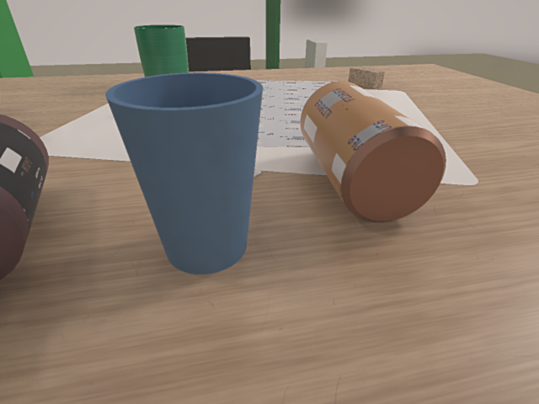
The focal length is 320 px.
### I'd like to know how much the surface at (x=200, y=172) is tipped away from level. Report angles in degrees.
84 deg

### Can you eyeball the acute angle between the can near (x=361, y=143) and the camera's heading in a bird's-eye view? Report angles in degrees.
8 deg

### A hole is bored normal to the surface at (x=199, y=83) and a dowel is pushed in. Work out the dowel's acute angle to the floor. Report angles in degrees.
7 deg

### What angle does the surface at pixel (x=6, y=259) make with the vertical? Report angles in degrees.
21 deg

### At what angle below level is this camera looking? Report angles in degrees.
32 deg

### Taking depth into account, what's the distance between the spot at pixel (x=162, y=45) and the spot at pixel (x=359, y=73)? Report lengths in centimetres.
31.3cm

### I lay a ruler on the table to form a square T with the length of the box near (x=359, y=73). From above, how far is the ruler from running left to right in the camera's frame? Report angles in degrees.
40 deg

